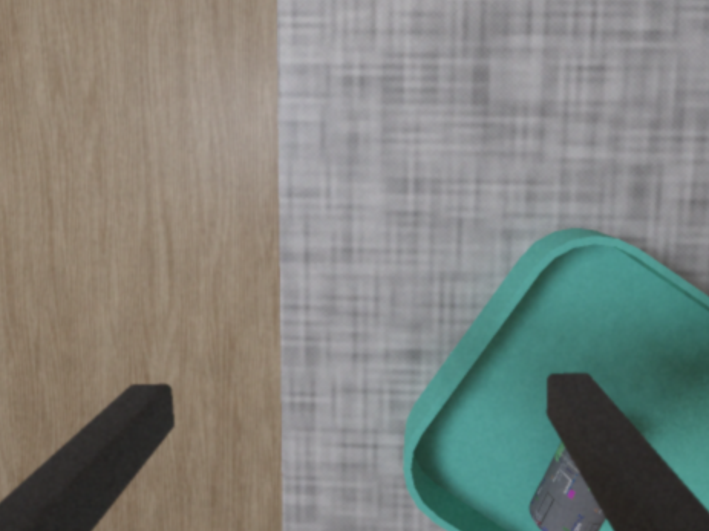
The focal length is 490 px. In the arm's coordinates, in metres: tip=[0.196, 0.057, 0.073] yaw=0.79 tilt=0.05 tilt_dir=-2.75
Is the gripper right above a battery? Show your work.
Battery: at (565, 505)
Where the gripper would land: (388, 275)
Error right in the image ≈ 0.085 m
Error up in the image ≈ -0.107 m
Image right, in the arm's axes = (cos(yaw), sin(yaw)) = (cos(0.79), sin(0.79)) = (0.704, 0.710)
Image up, in the arm's axes = (-sin(yaw), cos(yaw)) = (-0.710, 0.704)
Move = error right × image right + error up × image up = 0.085 × (0.704, 0.710) + (-0.107) × (-0.710, 0.704) = (0.136, -0.015) m
Goal = tip + move = (0.196, 0.057) + (0.136, -0.015) = (0.332, 0.042) m
Length of the move = √(0.136² + (-0.015)²) = 0.137 m
Lined up (within 0.02 m)? 0.137 ≥ 0.02, so no
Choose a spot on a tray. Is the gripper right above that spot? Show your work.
Tray: at (662, 378)
Where the gripper would land: (388, 275)
Error right in the image ≈ 0.143 m
Error up in the image ≈ -0.058 m
Image right, in the arm's axes = (cos(yaw), sin(yaw)) = (cos(0.79), sin(0.79)) = (0.704, 0.710)
Image up, in the arm's axes = (-sin(yaw), cos(yaw)) = (-0.710, 0.704)
Move = error right × image right + error up × image up = 0.143 × (0.704, 0.710) + (-0.058) × (-0.710, 0.704) = (0.142, 0.061) m
Goal = tip + move = (0.196, 0.057) + (0.142, 0.061) = (0.338, 0.118) m
Length of the move = √(0.142² + 0.061²) = 0.155 m
Lined up (within 0.02 m)? 0.155 ≥ 0.02, so no
